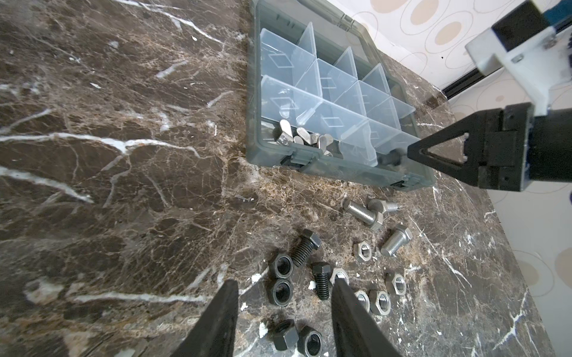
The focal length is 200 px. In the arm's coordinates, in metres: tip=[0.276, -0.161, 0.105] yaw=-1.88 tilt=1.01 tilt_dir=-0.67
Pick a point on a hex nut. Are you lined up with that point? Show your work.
Hex nut: pixel (284, 336)
Where the gripper would land if lowered vertically: (228, 286)
Error right in the image: about 0.044 m
Error up in the image: about -0.034 m
Image right, in the arm's axes = (cos(yaw), sin(yaw)) = (cos(-1.88), sin(-1.88)) = (-0.304, -0.953)
Image up, in the arm's axes = (-sin(yaw), cos(yaw)) = (0.953, -0.304)
Move = error right * image right + error up * image up = 0.044 * (-0.304, -0.953) + (-0.034) * (0.953, -0.304) = (-0.046, -0.032) m
Target = tip + move = (0.276, -0.161) + (-0.046, -0.032) = (0.230, -0.193) m
Length of the move = sqrt((-0.046)^2 + (-0.032)^2) = 0.056 m
Lined up (within 0.02 m)? 0.056 >= 0.02, so no
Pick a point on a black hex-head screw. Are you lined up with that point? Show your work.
Black hex-head screw: pixel (320, 268)
Where the gripper would land if lowered vertically: (228, 286)
Error right in the image: about 0.087 m
Error up in the image: about 0.014 m
Image right, in the arm's axes = (cos(yaw), sin(yaw)) = (cos(-1.88), sin(-1.88)) = (-0.304, -0.953)
Image up, in the arm's axes = (-sin(yaw), cos(yaw)) = (0.953, -0.304)
Move = error right * image right + error up * image up = 0.087 * (-0.304, -0.953) + 0.014 * (0.953, -0.304) = (-0.013, -0.087) m
Target = tip + move = (0.276, -0.161) + (-0.013, -0.087) = (0.263, -0.248) m
Length of the move = sqrt((-0.013)^2 + (-0.087)^2) = 0.088 m
Lined up (within 0.02 m)? 0.088 >= 0.02, so no
